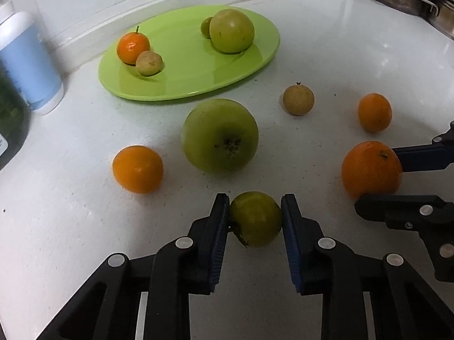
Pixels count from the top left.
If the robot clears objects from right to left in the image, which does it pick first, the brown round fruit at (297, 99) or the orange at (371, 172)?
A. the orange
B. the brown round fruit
A
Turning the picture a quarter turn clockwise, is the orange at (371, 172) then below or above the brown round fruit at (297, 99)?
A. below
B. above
A
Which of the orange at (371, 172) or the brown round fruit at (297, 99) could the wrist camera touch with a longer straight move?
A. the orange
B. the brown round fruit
B
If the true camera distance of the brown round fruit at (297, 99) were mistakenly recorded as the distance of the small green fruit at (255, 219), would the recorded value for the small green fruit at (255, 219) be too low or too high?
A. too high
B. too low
A
